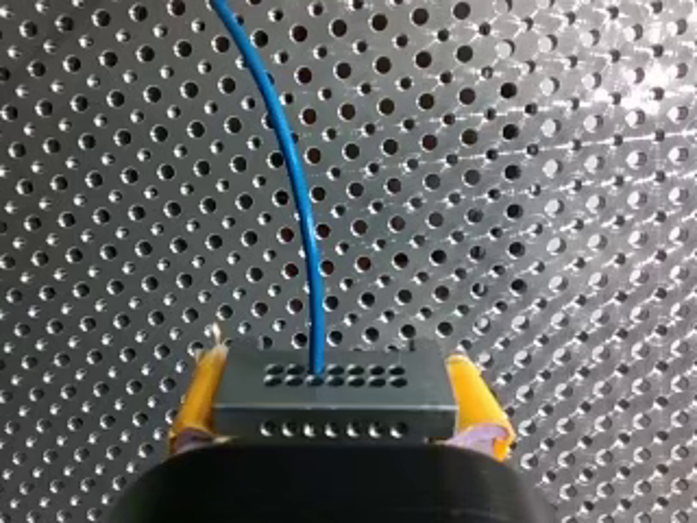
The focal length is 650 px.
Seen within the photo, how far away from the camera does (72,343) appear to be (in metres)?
0.376

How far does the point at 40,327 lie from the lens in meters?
0.374

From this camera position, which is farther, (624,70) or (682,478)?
(682,478)

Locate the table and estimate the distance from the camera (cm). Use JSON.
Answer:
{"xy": [569, 219], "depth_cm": 34.2}

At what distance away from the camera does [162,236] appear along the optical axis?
0.358 metres

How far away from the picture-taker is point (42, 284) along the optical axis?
36.8cm

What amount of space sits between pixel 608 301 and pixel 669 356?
1.74 inches

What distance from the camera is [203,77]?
0.340 metres

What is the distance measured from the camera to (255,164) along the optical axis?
1.139ft

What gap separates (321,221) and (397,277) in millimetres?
51

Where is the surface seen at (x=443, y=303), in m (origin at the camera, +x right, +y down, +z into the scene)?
(0.051, 0.023, 0.355)

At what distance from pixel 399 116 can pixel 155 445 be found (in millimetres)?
236

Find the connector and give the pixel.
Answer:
(336,404)

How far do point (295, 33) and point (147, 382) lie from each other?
0.689ft

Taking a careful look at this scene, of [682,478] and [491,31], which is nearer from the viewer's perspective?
[491,31]

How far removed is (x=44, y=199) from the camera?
359mm

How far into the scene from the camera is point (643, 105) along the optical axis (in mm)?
329

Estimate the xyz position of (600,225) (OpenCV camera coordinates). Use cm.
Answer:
(12.9, -1.8, 34.2)
